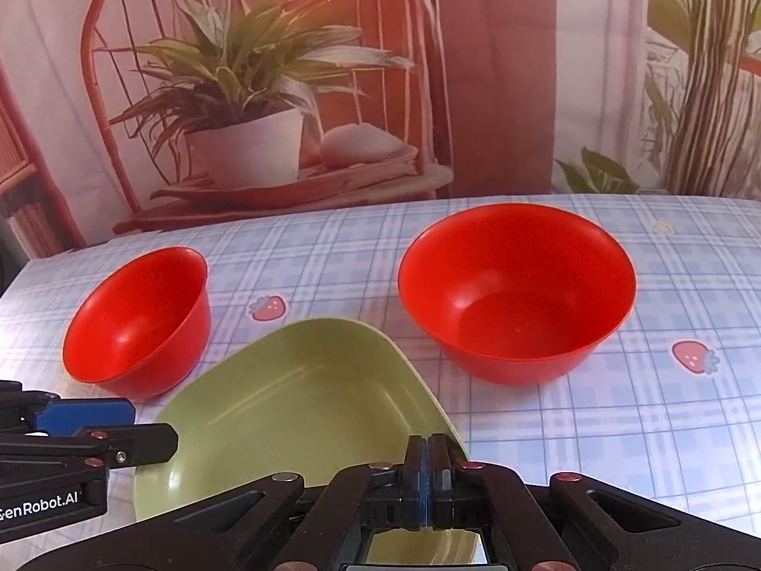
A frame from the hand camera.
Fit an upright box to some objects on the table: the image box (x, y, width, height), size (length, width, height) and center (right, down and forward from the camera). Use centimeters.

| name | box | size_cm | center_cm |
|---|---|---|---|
| red bowl | [398, 203, 238, 182] | [11.5, 11.4, 5.0] | [7.4, 1.0, 22.6] |

